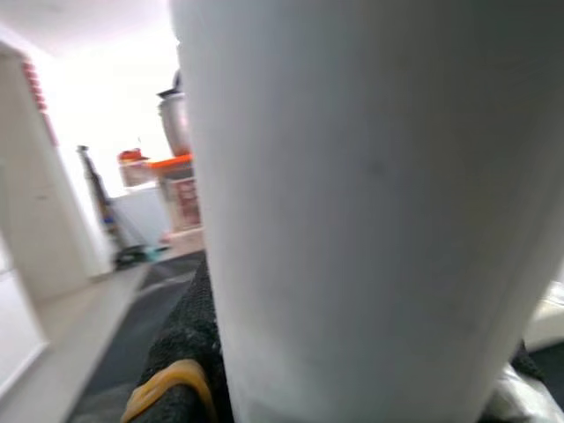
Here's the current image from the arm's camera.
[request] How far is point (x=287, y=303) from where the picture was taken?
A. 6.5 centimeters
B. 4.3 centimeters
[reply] A
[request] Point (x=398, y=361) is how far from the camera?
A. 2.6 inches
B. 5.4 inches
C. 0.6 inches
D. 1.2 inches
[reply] A
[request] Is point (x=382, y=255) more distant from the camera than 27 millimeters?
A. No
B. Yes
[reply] B
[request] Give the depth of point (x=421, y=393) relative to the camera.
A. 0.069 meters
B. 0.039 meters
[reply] A
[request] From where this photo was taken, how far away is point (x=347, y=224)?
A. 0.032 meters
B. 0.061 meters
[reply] B
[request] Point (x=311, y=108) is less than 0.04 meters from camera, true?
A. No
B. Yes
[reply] A
